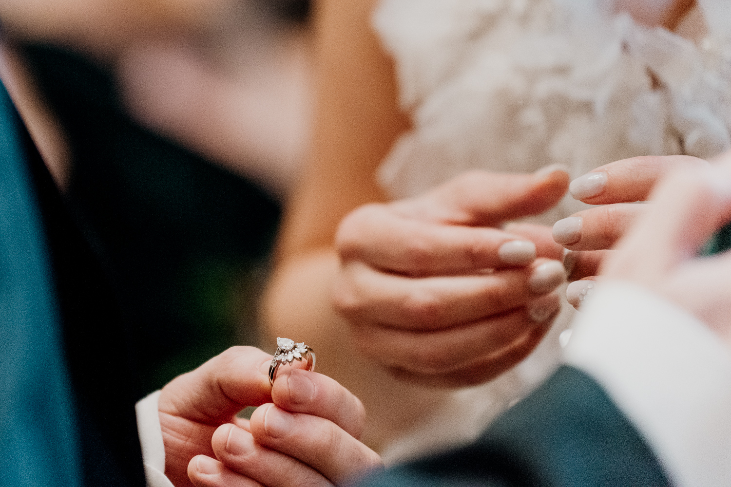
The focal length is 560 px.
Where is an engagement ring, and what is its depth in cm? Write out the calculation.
Pixel: (290, 355)
Edges: (269, 365), (311, 348)
Size in pixels = √((311 - 269)² + (365 - 348)²) = 45 px
Actual size ≈ 1.9 cm
Depth = focal length · actual size / size in pixels = 560 · 1.9 / 45 = 23.6 cm
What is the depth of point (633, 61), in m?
0.31
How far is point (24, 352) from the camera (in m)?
0.24
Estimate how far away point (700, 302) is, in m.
0.17
